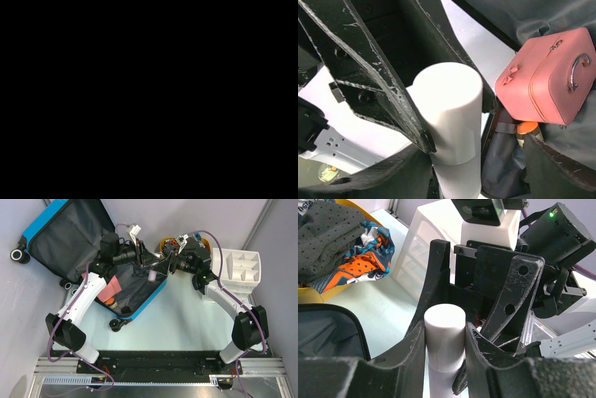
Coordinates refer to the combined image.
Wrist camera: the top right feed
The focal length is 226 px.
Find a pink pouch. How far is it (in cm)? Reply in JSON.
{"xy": [547, 82], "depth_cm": 39.3}
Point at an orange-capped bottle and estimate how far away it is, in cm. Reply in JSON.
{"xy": [527, 127], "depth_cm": 49.8}
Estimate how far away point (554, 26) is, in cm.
58.9
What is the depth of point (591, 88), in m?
0.498
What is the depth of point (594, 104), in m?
0.471
